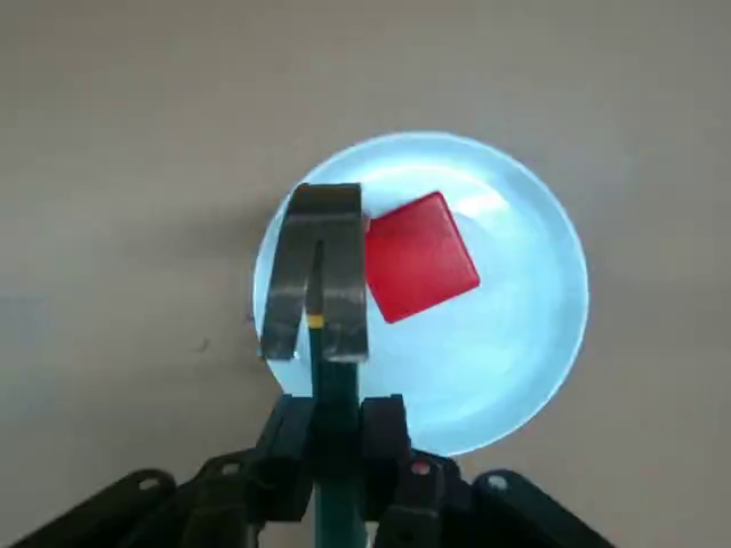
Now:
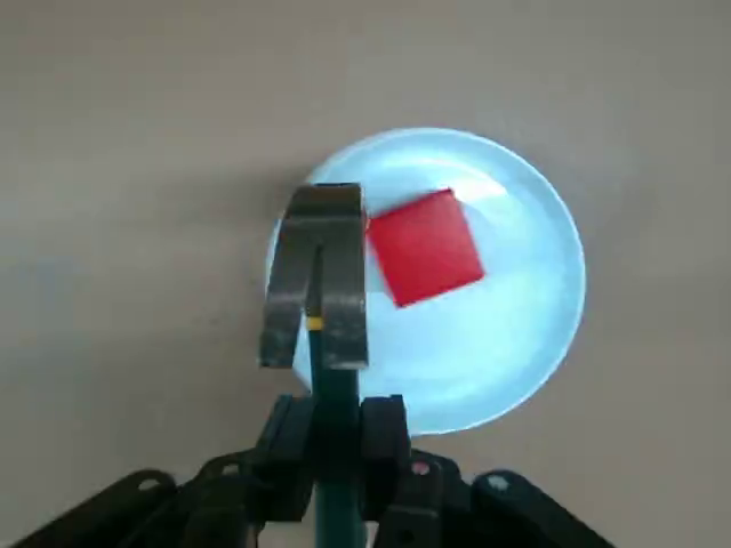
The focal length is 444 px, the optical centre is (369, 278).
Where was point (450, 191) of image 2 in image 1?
[440, 194]
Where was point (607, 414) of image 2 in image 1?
[617, 431]
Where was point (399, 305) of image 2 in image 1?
[393, 317]
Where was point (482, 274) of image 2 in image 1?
[477, 282]
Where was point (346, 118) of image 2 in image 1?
[334, 126]
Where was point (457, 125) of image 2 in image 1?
[448, 130]
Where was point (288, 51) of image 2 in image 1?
[273, 60]
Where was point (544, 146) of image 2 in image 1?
[538, 150]
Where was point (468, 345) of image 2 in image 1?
[467, 360]
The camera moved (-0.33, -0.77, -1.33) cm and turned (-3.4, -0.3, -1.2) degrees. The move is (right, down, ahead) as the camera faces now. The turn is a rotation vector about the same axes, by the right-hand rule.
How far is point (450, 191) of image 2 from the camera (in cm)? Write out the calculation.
Match in image 1: (440, 194)
Lens distortion: small
Without the rotation = (440, 194) rotated by (3.4, 0.3, 1.2) degrees = (445, 168)
Disparity in y = 168 - 191 = -23 px
Pixels from centre = 168 - 278 = -110 px
Depth = (focal length · move down - pixels from centre · move ahead) / disparity = (444 · (-0.77) - (-110) · (-1.33)) / (-23) = (-341.88 - 146.3) / (-23) = -488.18 / (-23) = 21.2 cm
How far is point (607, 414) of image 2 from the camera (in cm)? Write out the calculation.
Match in image 1: (617, 431)
Lens distortion: small
Without the rotation = (617, 431) rotated by (3.4, 0.3, 1.2) degrees = (612, 408)
Disparity in y = 408 - 414 = -6 px, too small to triangulate
Estimated depth ≈ 29.1 cm
